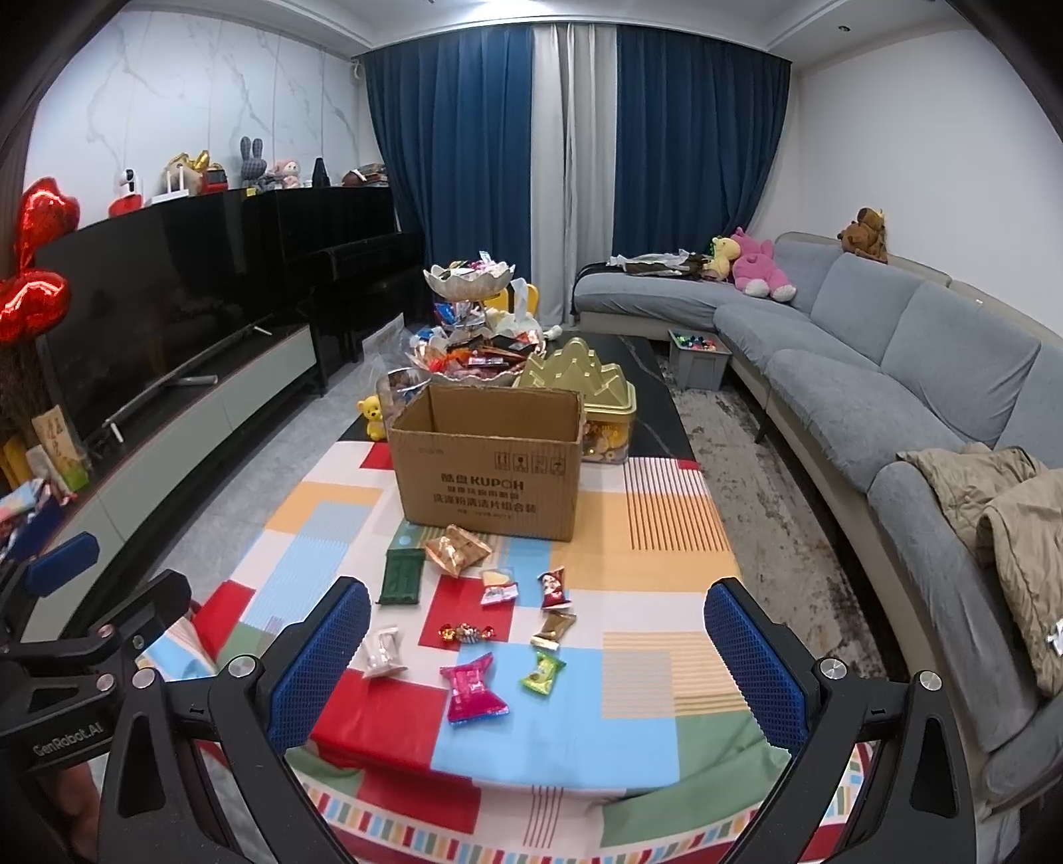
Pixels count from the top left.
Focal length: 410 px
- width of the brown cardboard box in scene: 23.1 centimeters
